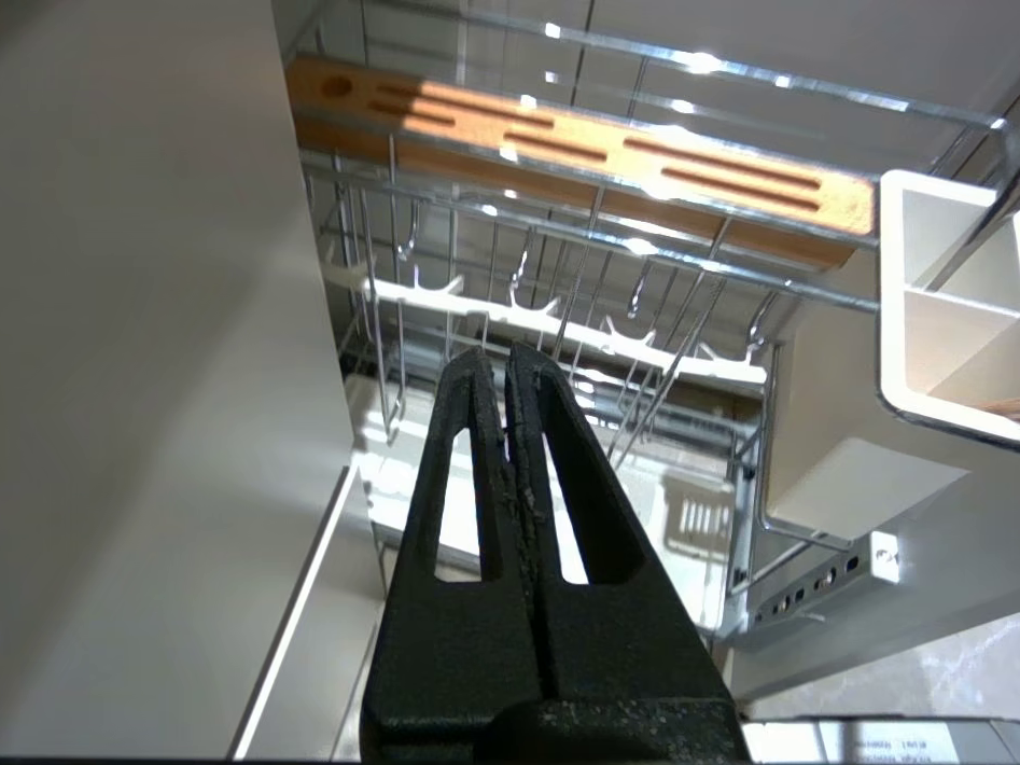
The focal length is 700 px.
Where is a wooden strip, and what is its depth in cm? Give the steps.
Pixel: (800, 192)
Endpoints: (568, 204), (587, 117)
Span in pixels = sqrt((587 - 568)^2 + (204 - 117)^2) = 89 px
Actual span ≈ 5.4 cm
Distance from the camera = focal length * actual span / span in pixels = 700 * 5.4 / 89 = 42.5 cm
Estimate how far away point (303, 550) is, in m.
0.401
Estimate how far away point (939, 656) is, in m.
0.825
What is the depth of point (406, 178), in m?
0.441
